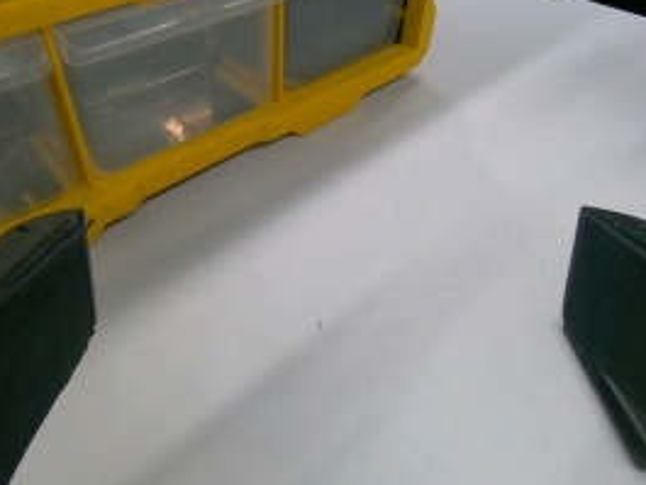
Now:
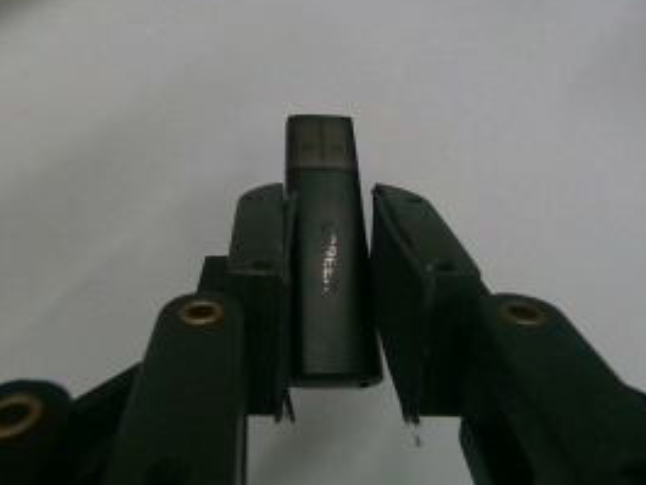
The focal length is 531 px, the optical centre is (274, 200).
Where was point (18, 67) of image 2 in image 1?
[323, 231]
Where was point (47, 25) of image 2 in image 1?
[335, 203]
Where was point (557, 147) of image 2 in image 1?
out of view
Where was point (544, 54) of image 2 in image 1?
out of view
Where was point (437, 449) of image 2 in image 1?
out of view
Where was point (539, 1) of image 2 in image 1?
out of view
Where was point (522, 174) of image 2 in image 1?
out of view
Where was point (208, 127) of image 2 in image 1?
[462, 280]
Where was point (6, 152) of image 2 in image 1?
[330, 289]
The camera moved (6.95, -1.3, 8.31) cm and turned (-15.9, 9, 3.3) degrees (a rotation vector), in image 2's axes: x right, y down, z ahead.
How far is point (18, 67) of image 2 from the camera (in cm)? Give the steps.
Same point in image 1: (323, 231)
Lens distortion: small
Without the rotation = (323, 231) rotated by (15.9, -9, -3.3) degrees = (236, 81)
Disparity in x = 236 - 18 = 218 px
Pixels from centre = 236 - 274 = -38 px
Depth = (focal length × move right - pixels from centre × move ahead) / disparity = (531 × 6.95 - (-38) × 8.31) / 218 = (3690.45 - (-315.78)) / 218 = 4006.23 / 218 = 18.4 cm
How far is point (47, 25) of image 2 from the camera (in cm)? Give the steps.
Same point in image 1: (335, 203)
Lens distortion: small
Without the rotation = (335, 203) rotated by (15.9, -9, -3.3) degrees = (247, 51)
Disparity in x = 247 - 47 = 200 px
Pixels from centre = 247 - 274 = -27 px
Depth = (focal length × move right - pixels from centre × move ahead) / disparity = (531 × 6.95 - (-27) × 8.31) / 200 = (3690.45 - (-224.37)) / 200 = 3914.82 / 200 = 19.6 cm
